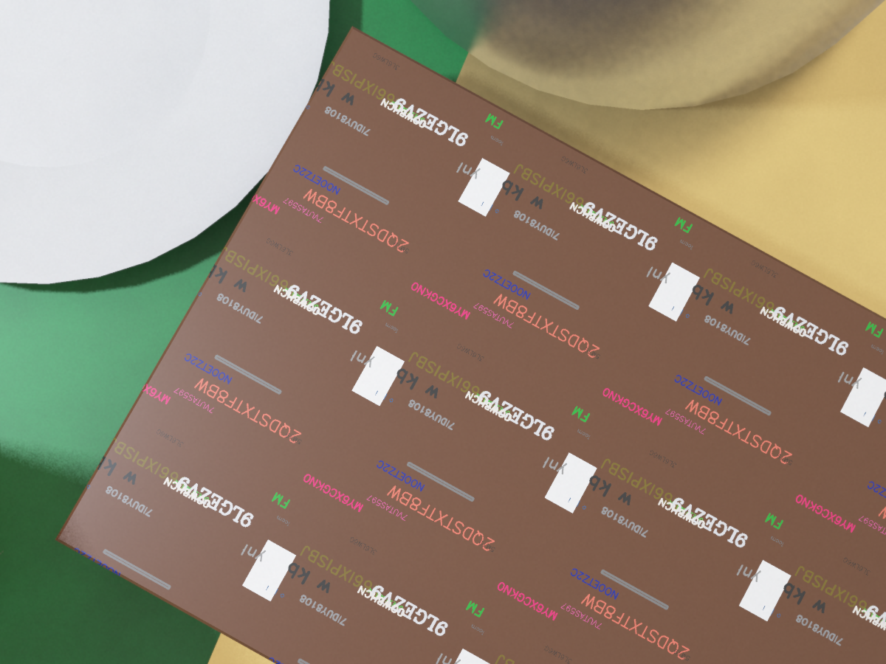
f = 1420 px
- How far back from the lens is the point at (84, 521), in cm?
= 37.5
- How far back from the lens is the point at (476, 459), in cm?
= 38.0
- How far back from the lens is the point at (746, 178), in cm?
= 45.1
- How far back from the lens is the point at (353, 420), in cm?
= 38.0
